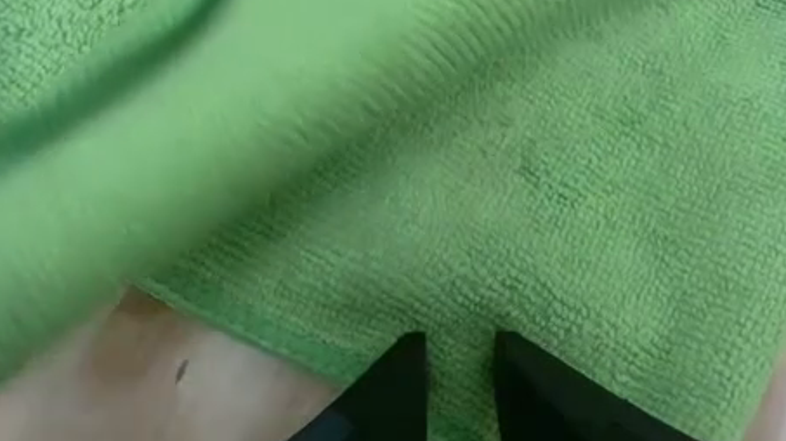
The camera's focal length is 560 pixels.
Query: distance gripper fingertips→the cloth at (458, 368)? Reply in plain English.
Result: From the fingertips, the distance to the cloth at (458, 368) comes to 0.011 m.
